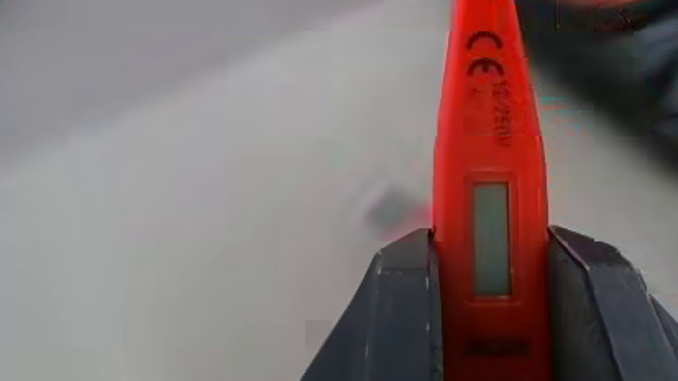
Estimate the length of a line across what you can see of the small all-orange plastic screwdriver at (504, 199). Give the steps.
Physical size ≈ 1.5 cm
Edges: (434, 202), (545, 198)
Apparent size = √((545 - 434)² + (202 - 198)²) = 111 px
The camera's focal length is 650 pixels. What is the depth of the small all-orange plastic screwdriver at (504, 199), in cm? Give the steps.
Distance from the camera = focal length · physical size / apparent size = 650 · 1.5 / 111 = 8.8 cm
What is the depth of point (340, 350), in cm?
7.1
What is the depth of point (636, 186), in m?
0.19
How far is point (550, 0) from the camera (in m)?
0.22
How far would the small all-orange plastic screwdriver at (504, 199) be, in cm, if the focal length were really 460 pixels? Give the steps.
Distance from the camera = focal length · physical size / apparent size = 460 · 1.5 / 111 = 6.2 cm
